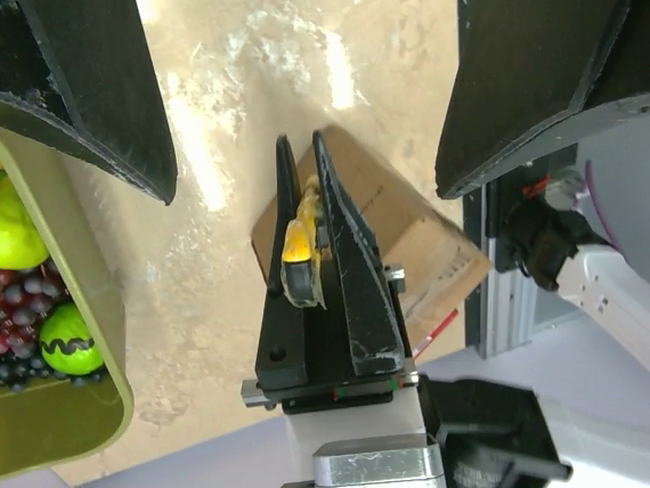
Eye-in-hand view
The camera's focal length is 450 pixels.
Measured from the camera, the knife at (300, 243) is 5.9 inches away.
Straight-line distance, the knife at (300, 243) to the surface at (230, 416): 25.8 inches.
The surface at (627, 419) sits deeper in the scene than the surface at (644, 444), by 16.1 inches.
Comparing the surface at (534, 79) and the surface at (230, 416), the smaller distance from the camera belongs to the surface at (534, 79).
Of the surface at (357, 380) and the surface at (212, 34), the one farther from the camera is the surface at (212, 34).
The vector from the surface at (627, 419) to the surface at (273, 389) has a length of 28.4 inches.
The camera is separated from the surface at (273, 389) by 7.6 inches.
